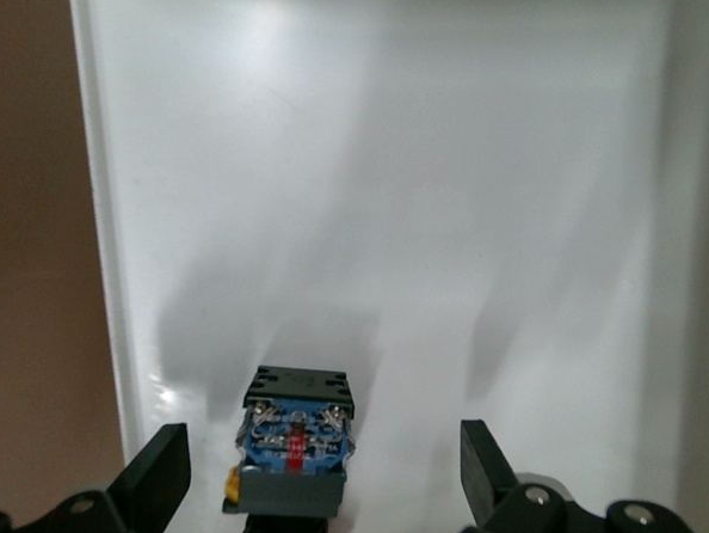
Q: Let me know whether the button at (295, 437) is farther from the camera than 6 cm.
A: yes
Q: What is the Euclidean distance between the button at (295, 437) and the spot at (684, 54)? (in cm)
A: about 19.4 cm
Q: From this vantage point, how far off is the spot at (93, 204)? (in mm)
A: about 182 mm
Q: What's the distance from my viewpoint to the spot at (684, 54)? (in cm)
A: about 16.7 cm
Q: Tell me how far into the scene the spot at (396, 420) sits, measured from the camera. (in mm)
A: about 183 mm
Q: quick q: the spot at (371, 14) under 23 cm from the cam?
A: yes
